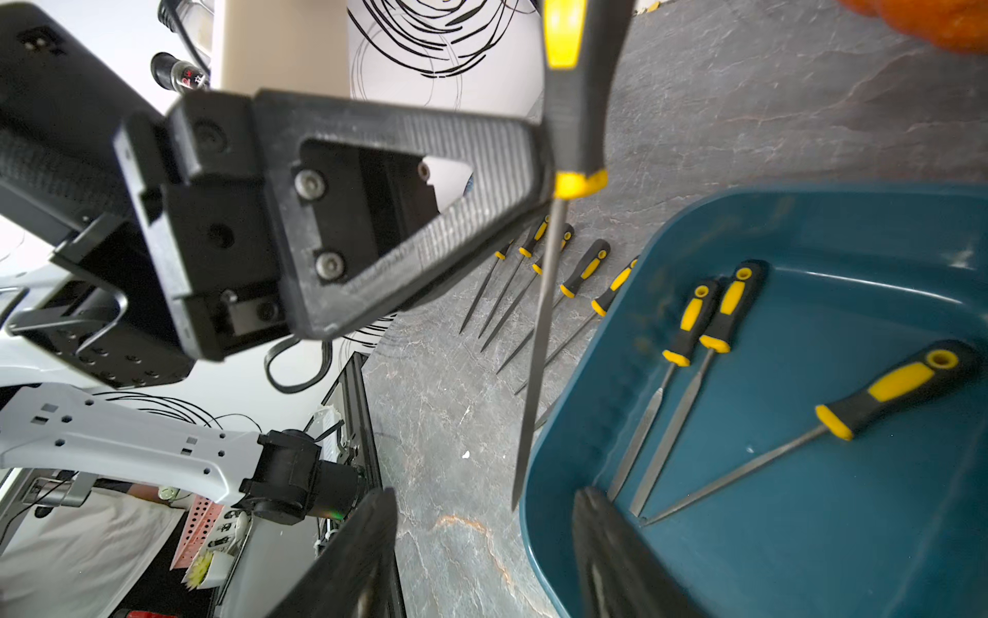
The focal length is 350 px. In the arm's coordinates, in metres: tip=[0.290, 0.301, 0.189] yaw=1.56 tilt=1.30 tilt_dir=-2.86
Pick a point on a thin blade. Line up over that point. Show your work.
Thin blade: at (691, 393)
Spot straight below the gripper: (716, 568)
Gap right in the picture ~ 0.021 m (measured in the arm's xy plane; from this camera angle, the point appears left of the landing spot)
Gap up in the picture ~ 0.087 m
Picture right, in the arm's axes = (cos(yaw), sin(yaw)) = (cos(1.56), sin(1.56)) = (0.011, 1.000)
Picture up, in the arm's axes = (-sin(yaw), cos(yaw)) = (-1.000, 0.011)
Move = gap right * picture right + gap up * picture up = 0.021 * (0.011, 1.000) + 0.087 * (-1.000, 0.011) = (-0.087, 0.022) m
Target = tip + move = (0.290, 0.301) + (-0.087, 0.022) = (0.203, 0.323) m
Length of the move = sqrt((-0.087)**2 + 0.022**2) = 0.090 m
Lined up before moving (within 0.02 m)? 0.090 >= 0.02, so no
